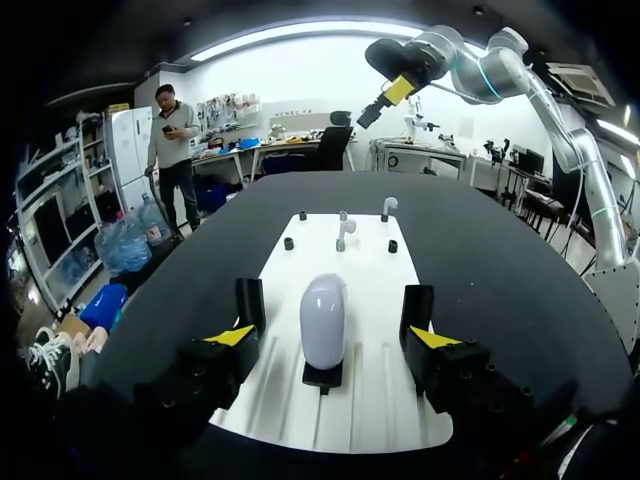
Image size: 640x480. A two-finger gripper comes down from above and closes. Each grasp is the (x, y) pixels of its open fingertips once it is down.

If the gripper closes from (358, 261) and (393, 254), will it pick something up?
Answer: No

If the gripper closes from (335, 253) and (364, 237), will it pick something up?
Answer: Yes

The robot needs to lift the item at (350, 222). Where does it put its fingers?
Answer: [[330, 246], [362, 239]]

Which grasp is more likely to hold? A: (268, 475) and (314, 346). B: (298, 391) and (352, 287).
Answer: B

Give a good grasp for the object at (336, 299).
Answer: [[286, 335], [361, 336]]

